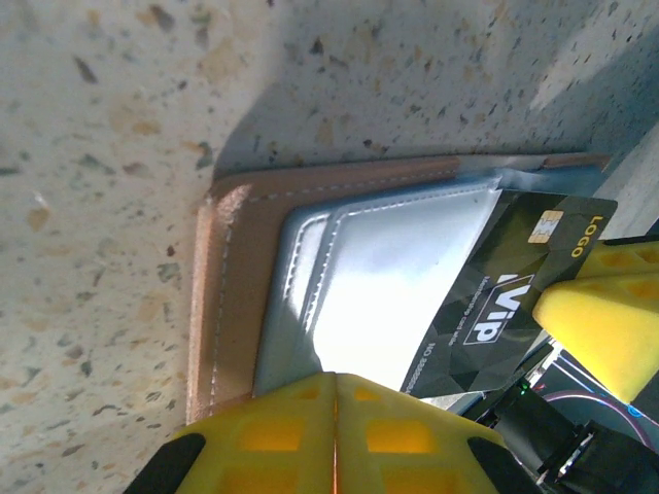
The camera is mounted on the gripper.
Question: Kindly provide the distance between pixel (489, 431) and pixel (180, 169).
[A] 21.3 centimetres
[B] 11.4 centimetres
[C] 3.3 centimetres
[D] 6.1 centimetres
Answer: [D] 6.1 centimetres

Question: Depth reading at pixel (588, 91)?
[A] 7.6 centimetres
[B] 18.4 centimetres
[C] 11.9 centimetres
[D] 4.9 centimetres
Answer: [C] 11.9 centimetres

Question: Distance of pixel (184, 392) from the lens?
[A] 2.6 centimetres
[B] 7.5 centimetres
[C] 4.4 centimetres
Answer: [B] 7.5 centimetres

